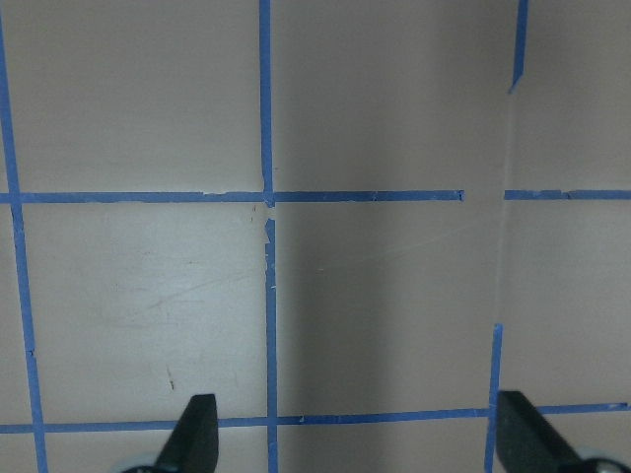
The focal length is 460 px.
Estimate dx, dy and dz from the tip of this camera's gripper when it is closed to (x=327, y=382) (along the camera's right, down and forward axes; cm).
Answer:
(-0.2, 9.5, 32.3)

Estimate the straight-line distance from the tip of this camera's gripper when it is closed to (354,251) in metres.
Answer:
0.305

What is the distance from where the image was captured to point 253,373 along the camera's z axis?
18.75 inches

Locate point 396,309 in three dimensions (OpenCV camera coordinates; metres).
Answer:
(0.082, 0.074, 0.474)

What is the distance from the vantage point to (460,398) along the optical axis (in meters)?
0.496

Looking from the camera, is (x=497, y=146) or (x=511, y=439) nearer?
(x=511, y=439)

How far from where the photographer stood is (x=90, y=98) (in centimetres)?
42.0

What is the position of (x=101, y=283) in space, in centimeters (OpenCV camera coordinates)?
(-21.4, 4.4, 45.0)

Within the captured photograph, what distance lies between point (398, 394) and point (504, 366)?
0.118m

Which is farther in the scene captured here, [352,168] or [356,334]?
[356,334]

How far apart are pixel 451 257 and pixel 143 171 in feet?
1.034

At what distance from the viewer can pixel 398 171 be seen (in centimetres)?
45.0

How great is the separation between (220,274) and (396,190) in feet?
0.637

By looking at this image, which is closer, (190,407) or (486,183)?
(190,407)

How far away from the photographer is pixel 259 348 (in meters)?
0.472

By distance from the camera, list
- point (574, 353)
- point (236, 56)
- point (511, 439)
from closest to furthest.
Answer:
point (511, 439) < point (236, 56) < point (574, 353)

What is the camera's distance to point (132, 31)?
1.354 feet

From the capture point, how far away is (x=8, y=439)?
47.1cm

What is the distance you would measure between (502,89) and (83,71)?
0.394 metres

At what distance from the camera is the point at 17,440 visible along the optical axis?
1.548ft

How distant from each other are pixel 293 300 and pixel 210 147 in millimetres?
171

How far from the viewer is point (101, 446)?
479mm

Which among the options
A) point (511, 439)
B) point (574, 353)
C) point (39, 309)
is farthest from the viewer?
point (574, 353)

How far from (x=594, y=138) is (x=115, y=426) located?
1.873 feet

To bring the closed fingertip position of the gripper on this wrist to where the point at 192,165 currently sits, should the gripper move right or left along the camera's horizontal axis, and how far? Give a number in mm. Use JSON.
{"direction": "left", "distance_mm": 132}

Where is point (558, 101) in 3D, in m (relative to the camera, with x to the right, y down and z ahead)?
(0.236, -0.135, 0.449)

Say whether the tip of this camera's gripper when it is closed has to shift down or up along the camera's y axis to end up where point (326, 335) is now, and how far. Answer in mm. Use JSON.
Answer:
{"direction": "down", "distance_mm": 44}
